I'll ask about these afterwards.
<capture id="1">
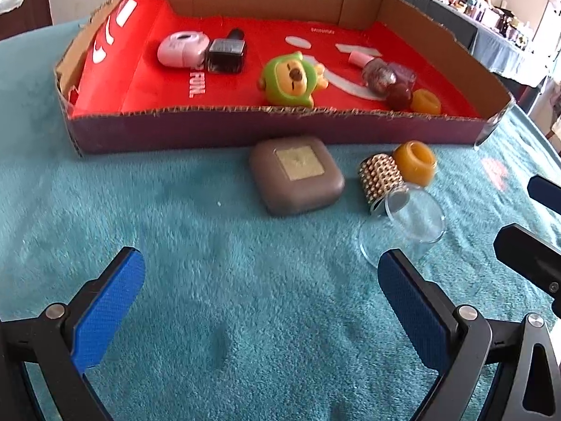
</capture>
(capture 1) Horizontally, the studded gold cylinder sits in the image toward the right.
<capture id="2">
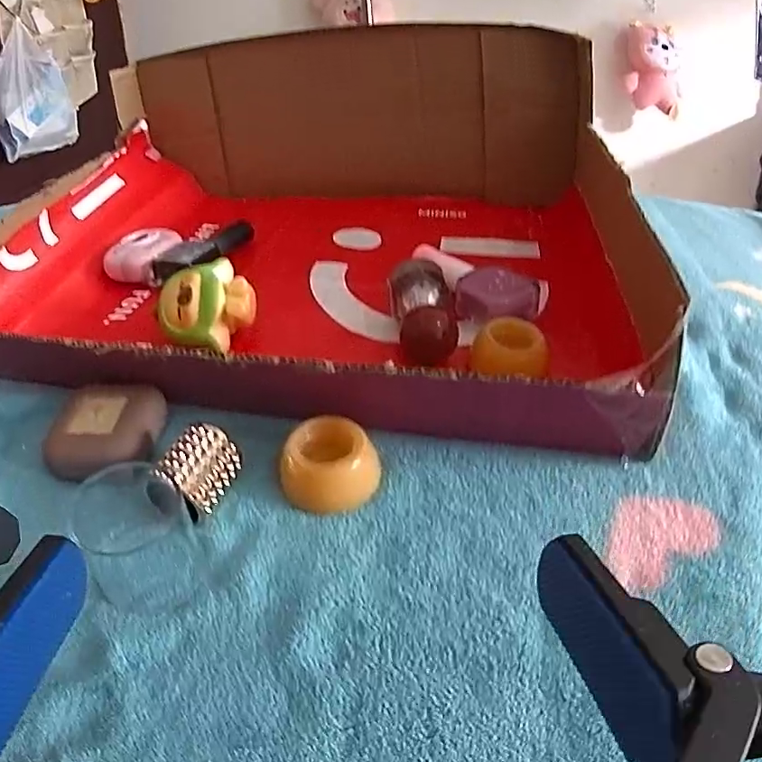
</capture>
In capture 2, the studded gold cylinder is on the left.
